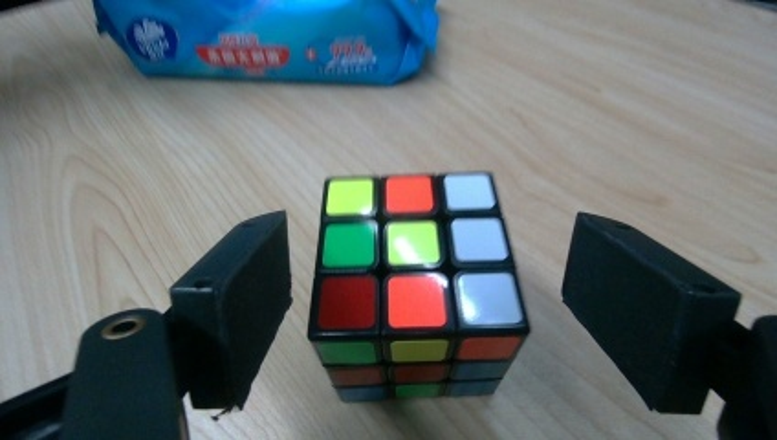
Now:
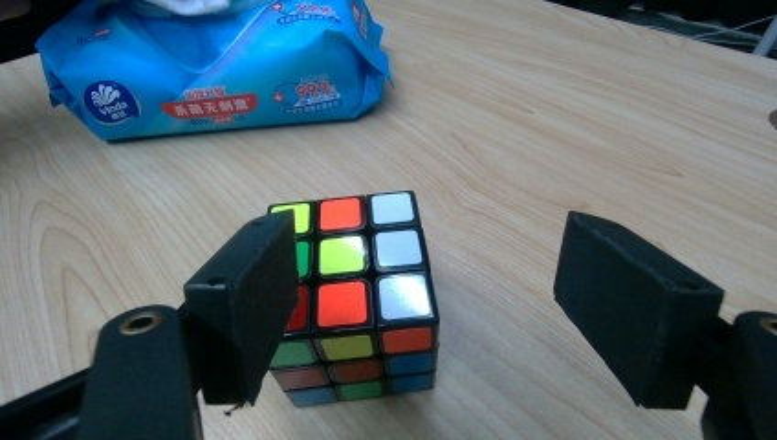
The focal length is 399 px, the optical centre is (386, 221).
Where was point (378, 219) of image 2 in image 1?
[453, 203]
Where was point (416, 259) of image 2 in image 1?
[500, 254]
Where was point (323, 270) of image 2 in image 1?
[392, 259]
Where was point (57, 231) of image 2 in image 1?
[88, 189]
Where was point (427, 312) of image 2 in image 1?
[518, 320]
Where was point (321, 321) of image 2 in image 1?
[392, 321]
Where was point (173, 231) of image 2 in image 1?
[208, 197]
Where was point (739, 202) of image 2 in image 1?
out of view
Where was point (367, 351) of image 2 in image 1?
[439, 355]
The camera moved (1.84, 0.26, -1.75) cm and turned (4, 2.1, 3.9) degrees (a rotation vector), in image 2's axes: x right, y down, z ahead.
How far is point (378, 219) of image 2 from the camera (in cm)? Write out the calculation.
Same point in image 1: (453, 203)
Lens distortion: small
With the camera's turn undone = (453, 203) rotated by (-4, -2.1, -3.9) degrees = (438, 227)
Shift in x = 438 - 378 = 60 px
Pixels from centre = 438 - 386 = 52 px
Depth = (focal length × move right - pixels from centre × move ahead) / shift = (399 × 1.84 - 52 × (-1.75)) / 60 = (734.16 - (-91)) / 60 = 825.16 / 60 = 13.8 cm
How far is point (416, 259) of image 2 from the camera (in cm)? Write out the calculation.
Same point in image 1: (500, 254)
Lens distortion: small
With the camera's turn undone = (500, 254) rotated by (-4, -2.1, -3.9) degrees = (488, 274)
Shift in x = 488 - 416 = 72 px
Pixels from centre = 488 - 386 = 102 px
Depth = (focal length × move right - pixels from centre × move ahead) / shift = (399 × 1.84 - 102 × (-1.75)) / 72 = (734.16 - (-178.5)) / 72 = 912.66 / 72 = 12.7 cm
